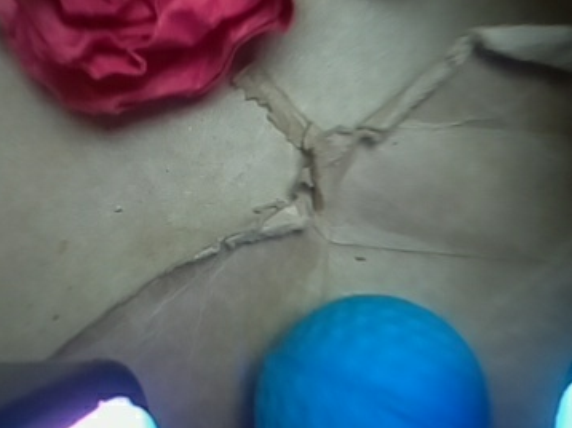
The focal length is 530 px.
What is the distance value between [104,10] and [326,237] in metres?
0.057

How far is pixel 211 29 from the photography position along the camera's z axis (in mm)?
89

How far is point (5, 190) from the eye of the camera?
10.4 cm

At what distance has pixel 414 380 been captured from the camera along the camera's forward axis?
82mm

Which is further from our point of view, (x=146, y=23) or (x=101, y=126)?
(x=101, y=126)

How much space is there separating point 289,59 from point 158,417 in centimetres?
7.6

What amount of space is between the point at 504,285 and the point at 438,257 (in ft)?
0.052

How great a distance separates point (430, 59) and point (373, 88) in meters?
0.015

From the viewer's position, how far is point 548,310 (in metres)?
0.108

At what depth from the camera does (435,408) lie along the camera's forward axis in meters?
0.081

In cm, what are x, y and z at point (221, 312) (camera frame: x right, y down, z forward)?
(-1.2, 1.9, 10.1)

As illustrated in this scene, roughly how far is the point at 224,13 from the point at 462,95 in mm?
50

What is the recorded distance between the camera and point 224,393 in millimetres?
101

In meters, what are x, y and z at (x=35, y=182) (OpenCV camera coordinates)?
(-0.049, -0.006, 0.105)

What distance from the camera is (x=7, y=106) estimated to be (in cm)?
10.4

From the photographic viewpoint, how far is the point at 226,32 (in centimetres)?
9.2

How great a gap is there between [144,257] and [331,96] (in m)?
0.051

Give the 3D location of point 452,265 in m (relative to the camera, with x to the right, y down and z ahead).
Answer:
(0.036, 0.011, 0.111)

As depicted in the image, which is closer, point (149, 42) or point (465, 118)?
point (149, 42)

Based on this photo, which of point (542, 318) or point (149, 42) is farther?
point (542, 318)

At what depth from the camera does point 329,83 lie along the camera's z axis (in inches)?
4.45
